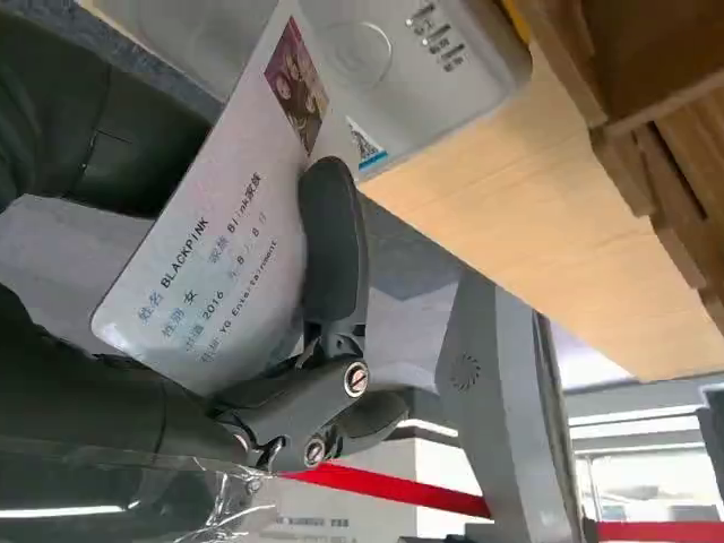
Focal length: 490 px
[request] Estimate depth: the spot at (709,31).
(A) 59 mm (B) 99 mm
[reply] (B) 99 mm
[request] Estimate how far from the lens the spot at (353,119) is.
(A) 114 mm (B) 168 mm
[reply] (B) 168 mm
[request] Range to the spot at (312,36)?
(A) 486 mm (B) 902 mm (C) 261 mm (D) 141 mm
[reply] (D) 141 mm
